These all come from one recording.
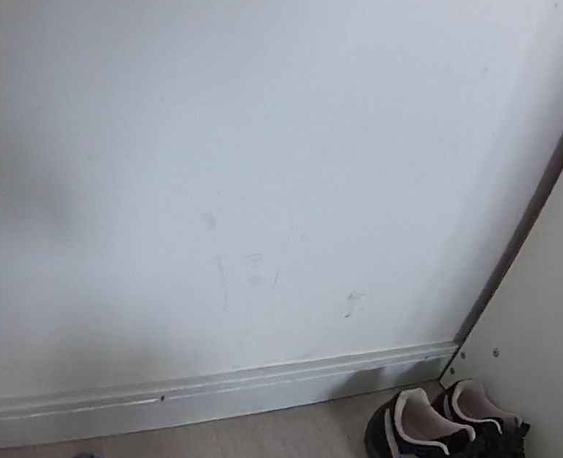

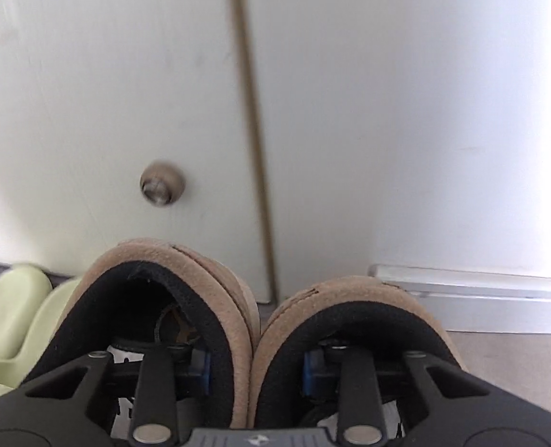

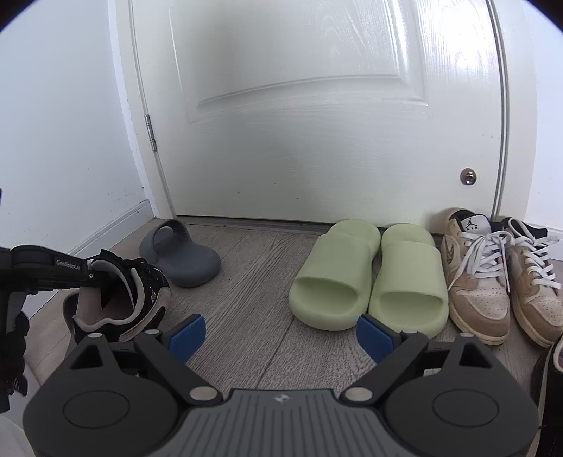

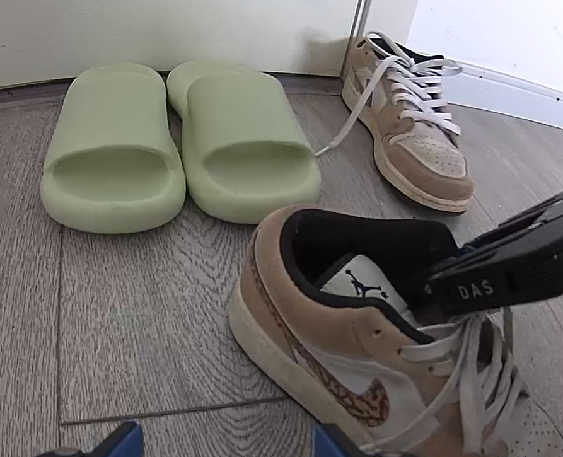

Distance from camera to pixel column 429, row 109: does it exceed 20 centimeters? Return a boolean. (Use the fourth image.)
True
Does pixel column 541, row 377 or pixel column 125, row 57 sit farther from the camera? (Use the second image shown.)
Pixel column 541, row 377.
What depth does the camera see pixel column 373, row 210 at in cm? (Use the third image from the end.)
I'd say 25.9 centimeters.
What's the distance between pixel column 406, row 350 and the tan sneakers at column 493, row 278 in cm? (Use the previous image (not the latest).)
Estimated: 31.4 centimeters.
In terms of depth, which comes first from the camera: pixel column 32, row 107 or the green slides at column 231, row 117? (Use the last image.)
It looks like the green slides at column 231, row 117 is nearer.
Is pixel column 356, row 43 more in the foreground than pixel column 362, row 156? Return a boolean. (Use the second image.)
True
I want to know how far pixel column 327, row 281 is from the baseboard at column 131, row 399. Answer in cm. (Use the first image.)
22.1 centimeters or so.
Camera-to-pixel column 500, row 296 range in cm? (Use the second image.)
Its depth is about 28.0 centimeters.
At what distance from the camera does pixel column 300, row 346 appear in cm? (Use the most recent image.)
Around 22.6 centimeters.
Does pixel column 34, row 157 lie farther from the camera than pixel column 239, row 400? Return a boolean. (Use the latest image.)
True
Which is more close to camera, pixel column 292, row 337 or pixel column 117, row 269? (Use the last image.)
It's pixel column 292, row 337.
